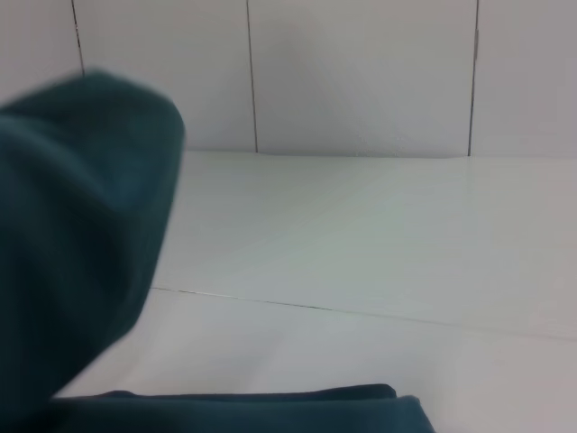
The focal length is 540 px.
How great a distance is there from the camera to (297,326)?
412mm

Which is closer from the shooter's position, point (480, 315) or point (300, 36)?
point (480, 315)

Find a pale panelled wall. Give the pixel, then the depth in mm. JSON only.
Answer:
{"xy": [361, 71], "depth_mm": 950}

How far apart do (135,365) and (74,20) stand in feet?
3.09

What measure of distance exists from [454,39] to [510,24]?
8.3cm

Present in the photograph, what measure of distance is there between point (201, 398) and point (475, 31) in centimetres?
75.2

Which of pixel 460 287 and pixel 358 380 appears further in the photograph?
pixel 460 287

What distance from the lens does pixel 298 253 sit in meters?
0.55

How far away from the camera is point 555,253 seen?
520 mm

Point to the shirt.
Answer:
(71, 226)

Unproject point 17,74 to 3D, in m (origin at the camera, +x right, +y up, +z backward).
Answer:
(-0.499, 0.262, -0.999)

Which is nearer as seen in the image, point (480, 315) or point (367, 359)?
point (367, 359)

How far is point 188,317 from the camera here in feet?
1.43

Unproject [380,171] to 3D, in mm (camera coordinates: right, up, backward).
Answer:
(140, 76, -879)

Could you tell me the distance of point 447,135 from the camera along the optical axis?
3.057ft

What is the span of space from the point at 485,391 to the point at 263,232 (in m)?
0.34

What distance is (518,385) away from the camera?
0.33 meters

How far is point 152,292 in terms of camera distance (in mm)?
483

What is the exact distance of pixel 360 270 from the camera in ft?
1.66
